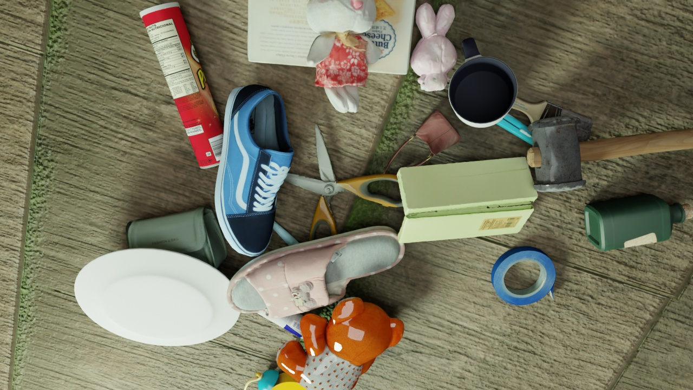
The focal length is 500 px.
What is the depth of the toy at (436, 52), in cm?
64.6
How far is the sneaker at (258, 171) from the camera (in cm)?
66.8
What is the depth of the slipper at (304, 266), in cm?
72.8
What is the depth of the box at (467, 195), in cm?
69.0
